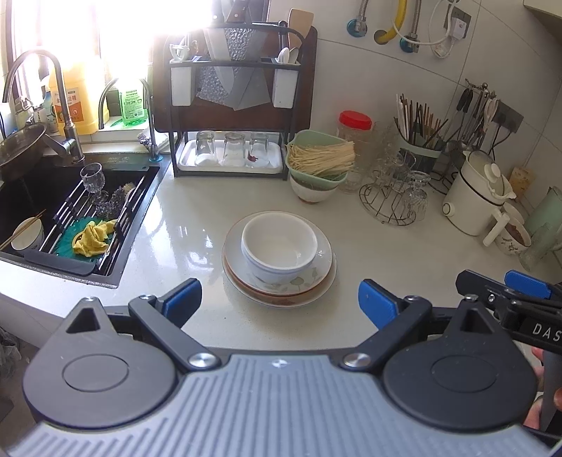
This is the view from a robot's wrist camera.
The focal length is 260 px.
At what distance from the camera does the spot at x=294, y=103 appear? 0.538 m
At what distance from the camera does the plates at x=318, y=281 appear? 0.405 m
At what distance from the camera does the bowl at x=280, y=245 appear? 0.469 m
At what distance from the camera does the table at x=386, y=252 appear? 0.545 m
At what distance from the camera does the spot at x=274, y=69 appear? 0.498 m
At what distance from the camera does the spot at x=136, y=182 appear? 0.638 m
